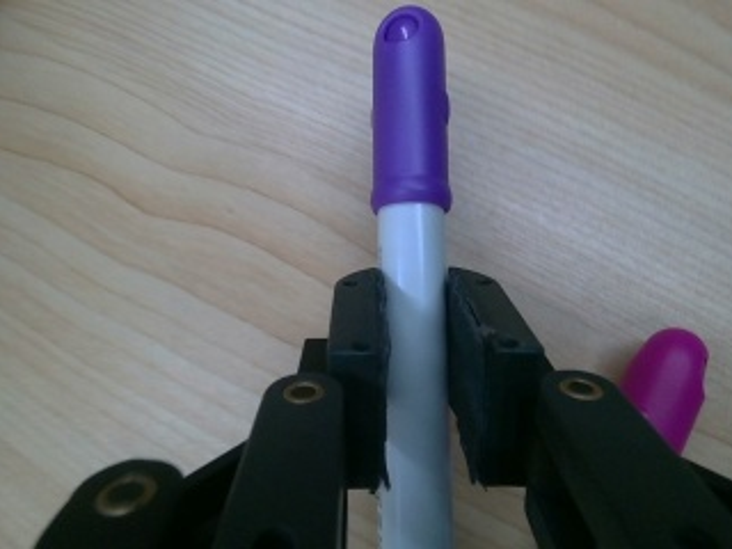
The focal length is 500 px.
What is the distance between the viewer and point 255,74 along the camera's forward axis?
0.146 metres

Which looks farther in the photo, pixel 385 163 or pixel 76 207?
pixel 76 207

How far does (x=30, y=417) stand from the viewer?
129 millimetres

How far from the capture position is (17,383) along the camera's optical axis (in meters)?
0.132

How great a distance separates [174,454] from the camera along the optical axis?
0.125 meters

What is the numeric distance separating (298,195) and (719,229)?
11.0 centimetres

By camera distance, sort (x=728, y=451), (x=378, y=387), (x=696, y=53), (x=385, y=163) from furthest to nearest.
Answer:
(x=696, y=53) > (x=728, y=451) > (x=385, y=163) > (x=378, y=387)

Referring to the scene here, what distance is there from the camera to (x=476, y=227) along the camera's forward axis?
0.131 metres

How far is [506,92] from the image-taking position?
0.139 meters

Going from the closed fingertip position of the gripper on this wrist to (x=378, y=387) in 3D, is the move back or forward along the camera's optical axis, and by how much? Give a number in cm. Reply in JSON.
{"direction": "back", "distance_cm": 4.0}

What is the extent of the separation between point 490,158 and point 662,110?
49 mm

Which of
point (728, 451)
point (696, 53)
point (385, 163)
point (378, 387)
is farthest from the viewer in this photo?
point (696, 53)

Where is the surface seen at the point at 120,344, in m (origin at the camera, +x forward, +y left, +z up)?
(0.132, 0.065, -0.018)

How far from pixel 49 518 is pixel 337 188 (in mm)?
111

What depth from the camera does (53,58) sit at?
6.01 inches

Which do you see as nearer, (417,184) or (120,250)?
(417,184)

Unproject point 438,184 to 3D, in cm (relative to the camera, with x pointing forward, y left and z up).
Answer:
(9.2, -1.3, 1.7)

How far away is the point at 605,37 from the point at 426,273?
101 mm

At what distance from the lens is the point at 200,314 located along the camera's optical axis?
0.132 metres

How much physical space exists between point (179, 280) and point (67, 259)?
3.3 cm

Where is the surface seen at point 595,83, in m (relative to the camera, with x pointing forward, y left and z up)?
(0.137, -0.064, 0.053)

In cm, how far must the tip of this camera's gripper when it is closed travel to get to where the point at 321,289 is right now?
2.9

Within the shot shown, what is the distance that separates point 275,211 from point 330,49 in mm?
52

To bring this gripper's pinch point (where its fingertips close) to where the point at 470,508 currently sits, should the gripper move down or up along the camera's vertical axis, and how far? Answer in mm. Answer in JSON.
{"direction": "down", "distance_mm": 47}

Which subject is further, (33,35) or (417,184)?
(33,35)

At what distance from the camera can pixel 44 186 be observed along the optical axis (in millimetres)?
143

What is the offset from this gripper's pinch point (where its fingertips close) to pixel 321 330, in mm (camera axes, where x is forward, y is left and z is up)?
(16, 22, -8)
